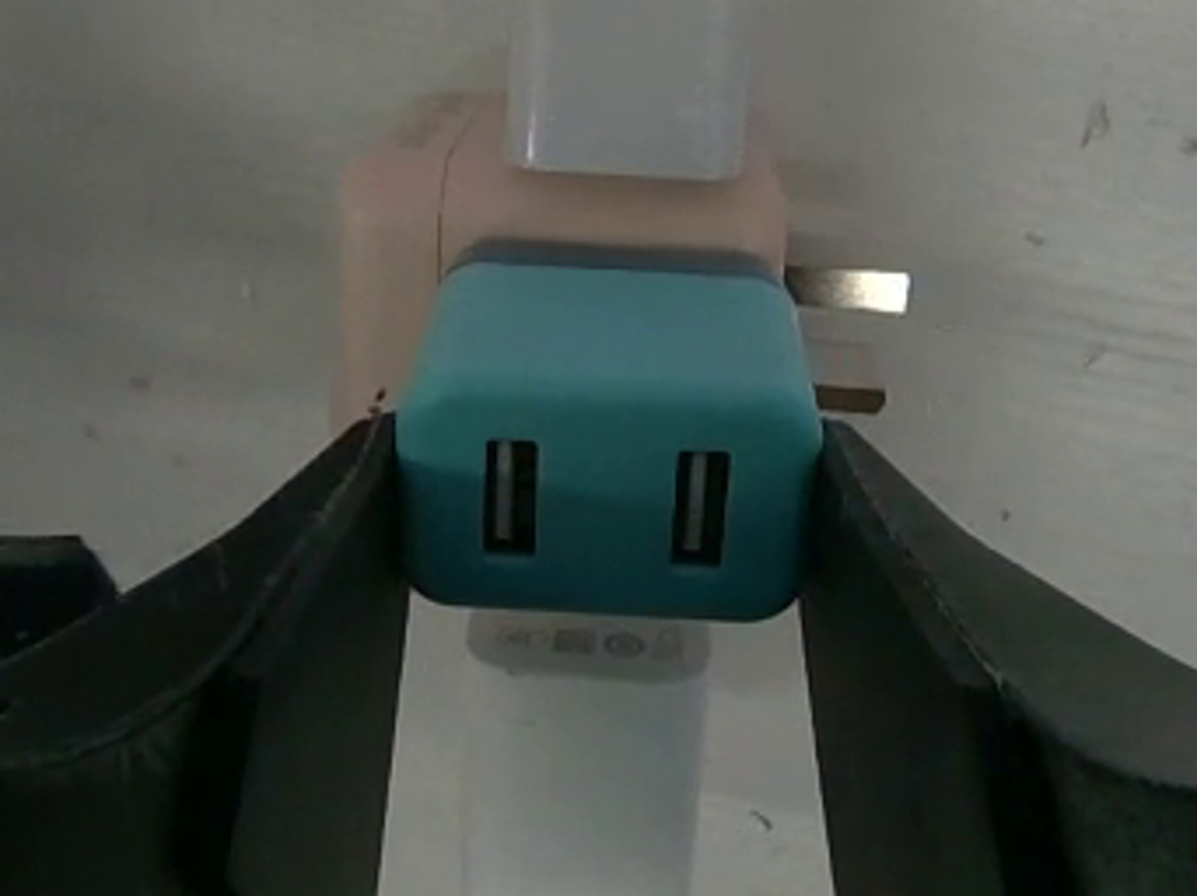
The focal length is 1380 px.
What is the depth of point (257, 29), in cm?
22.7
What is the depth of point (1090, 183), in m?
0.22
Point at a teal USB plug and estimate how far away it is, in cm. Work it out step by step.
Position in the image: (610, 435)
Edge pixels: (396, 421), (819, 444)
Span in pixels = √((819 − 396)² + (444 − 421)²) = 424 px
Real span ≈ 3.9 cm
Distance from the camera = focal length × real span / span in pixels = 1380 × 3.9 / 424 = 12.7 cm
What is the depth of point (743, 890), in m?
0.27
